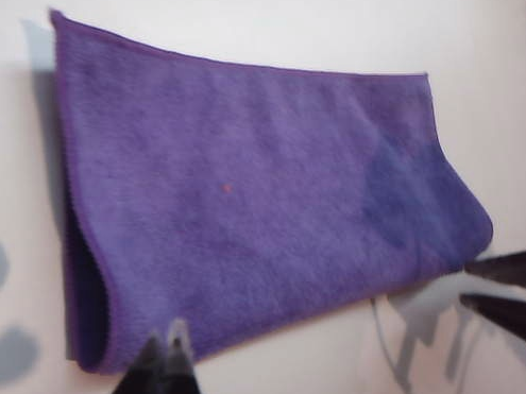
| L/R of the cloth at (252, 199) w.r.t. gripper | right |
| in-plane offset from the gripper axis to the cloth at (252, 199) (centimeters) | 3.0 right, then 6.5 down |
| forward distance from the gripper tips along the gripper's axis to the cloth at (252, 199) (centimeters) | 15.5 |
